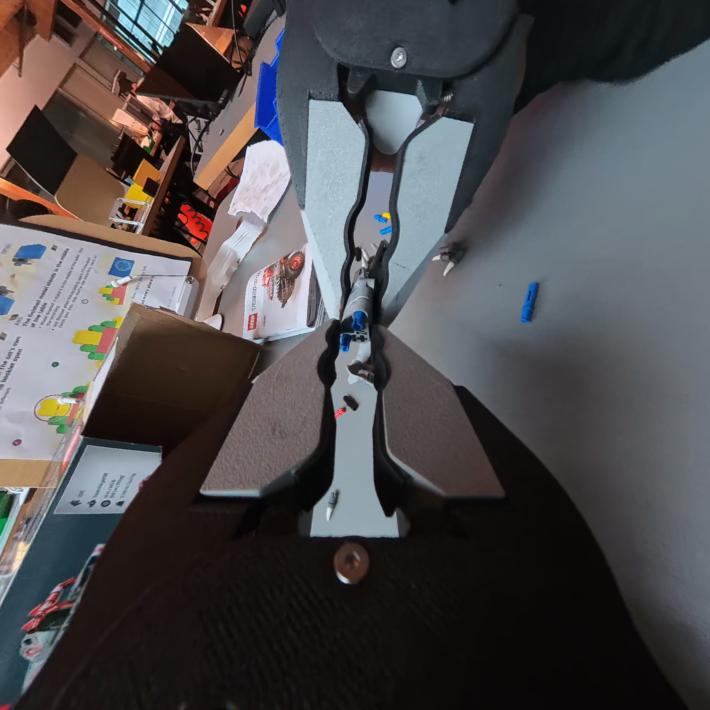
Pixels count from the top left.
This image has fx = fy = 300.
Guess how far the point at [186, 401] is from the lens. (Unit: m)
0.333

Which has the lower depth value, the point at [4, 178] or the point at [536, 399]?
point at [536, 399]

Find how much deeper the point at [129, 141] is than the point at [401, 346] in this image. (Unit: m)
3.261

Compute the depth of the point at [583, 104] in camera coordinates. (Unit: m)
0.196

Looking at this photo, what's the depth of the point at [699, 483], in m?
0.114

